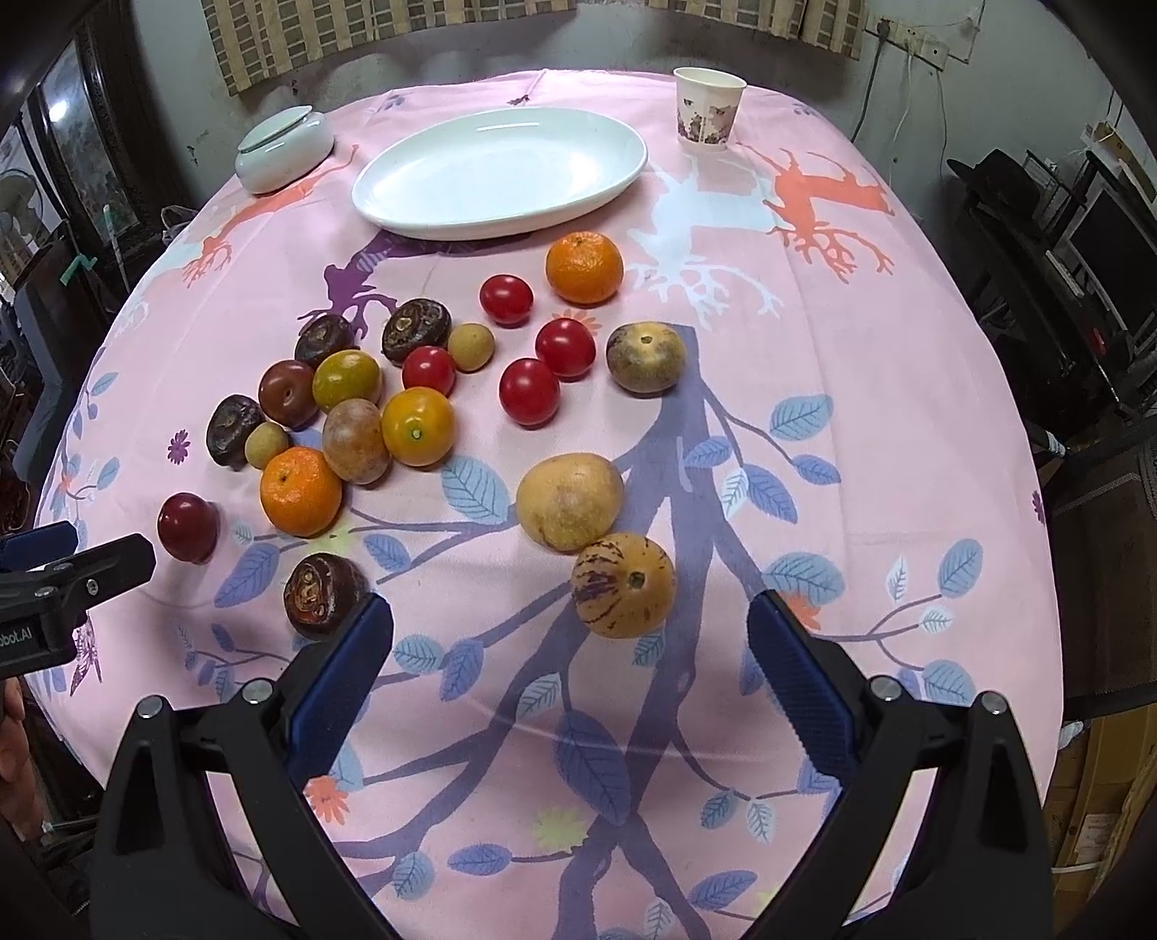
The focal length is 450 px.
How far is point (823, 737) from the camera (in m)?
0.065
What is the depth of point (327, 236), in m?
0.314
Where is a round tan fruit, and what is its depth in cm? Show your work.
Pixel: (624, 575)
Endpoints: (623, 532), (623, 638)
Span in pixels = 638 − 532 = 106 px
Physical span ≈ 4.1 cm
Distance = focal length × physical span / span in pixels = 450 × 4.1 / 106 = 17.4 cm
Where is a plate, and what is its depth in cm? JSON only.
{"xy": [512, 171], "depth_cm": 33.4}
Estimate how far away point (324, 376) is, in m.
0.208
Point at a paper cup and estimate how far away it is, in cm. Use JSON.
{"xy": [701, 125], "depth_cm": 32.7}
